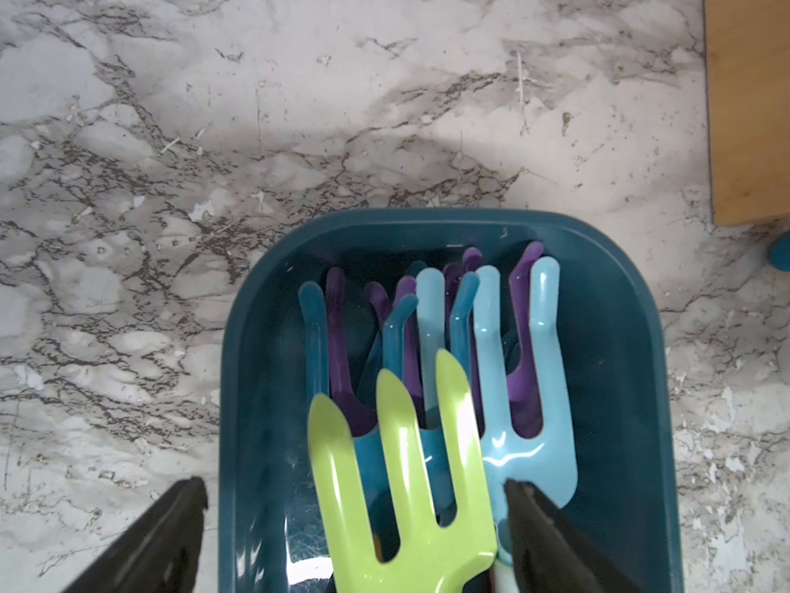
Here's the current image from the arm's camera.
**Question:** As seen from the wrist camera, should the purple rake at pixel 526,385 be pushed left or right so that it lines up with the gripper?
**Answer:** left

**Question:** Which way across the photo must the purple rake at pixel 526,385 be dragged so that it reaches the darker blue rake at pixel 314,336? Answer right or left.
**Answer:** left

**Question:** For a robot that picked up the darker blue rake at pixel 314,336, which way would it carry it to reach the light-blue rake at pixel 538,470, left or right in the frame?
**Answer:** right

